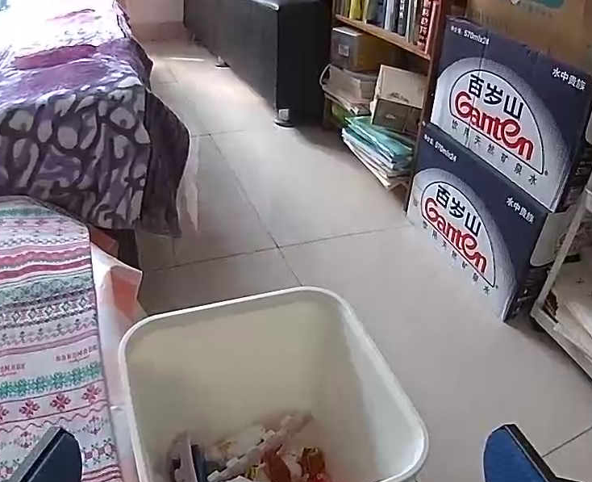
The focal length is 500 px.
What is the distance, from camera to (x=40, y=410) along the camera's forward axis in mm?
352

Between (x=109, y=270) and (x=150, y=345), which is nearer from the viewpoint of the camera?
(x=150, y=345)

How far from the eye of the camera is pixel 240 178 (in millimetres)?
1223

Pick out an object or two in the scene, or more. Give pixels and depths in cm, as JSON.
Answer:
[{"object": "cream plastic waste bin", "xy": [391, 414], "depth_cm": 40.6}]

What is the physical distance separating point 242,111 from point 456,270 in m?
0.947

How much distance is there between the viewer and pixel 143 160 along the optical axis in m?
0.736

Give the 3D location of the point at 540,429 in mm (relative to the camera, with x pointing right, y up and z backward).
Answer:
(387, -284, -671)

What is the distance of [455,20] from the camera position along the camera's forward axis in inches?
33.30

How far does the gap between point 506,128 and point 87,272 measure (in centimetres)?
69.4

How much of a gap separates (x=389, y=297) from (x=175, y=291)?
391 millimetres

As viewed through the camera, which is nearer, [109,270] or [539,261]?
[109,270]

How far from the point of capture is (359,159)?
1.348m

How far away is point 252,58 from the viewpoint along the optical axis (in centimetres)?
154.1

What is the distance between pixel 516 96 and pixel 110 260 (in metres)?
0.672

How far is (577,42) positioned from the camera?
24.75 inches

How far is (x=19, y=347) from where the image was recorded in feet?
1.322

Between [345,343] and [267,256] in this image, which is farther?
[267,256]

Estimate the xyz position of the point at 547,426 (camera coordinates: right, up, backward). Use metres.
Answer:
(0.400, -0.282, -0.674)
